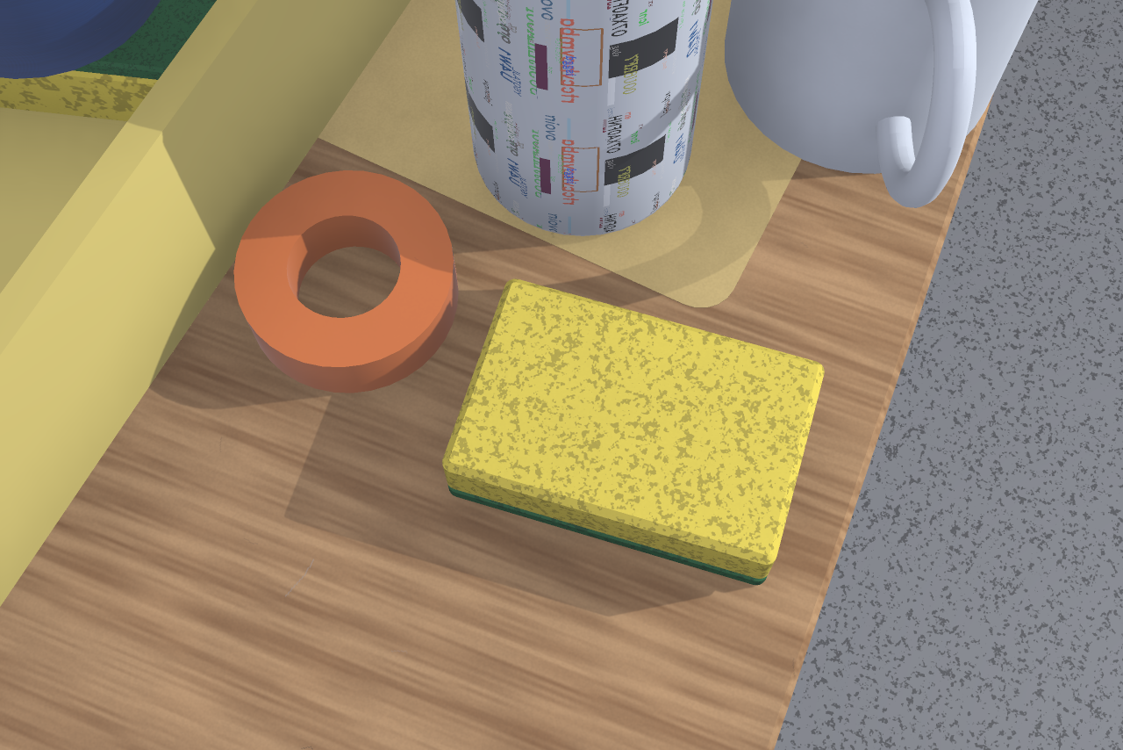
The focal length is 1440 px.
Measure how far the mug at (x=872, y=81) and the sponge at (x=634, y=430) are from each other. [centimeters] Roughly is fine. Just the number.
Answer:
12
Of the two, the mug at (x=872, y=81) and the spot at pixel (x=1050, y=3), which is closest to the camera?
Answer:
mug at (x=872, y=81)
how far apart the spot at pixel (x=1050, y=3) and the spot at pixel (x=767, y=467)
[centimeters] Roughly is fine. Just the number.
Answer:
123
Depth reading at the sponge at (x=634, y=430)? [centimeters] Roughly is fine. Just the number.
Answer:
38
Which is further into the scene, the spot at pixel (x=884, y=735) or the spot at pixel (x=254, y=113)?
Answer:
spot at pixel (x=884, y=735)
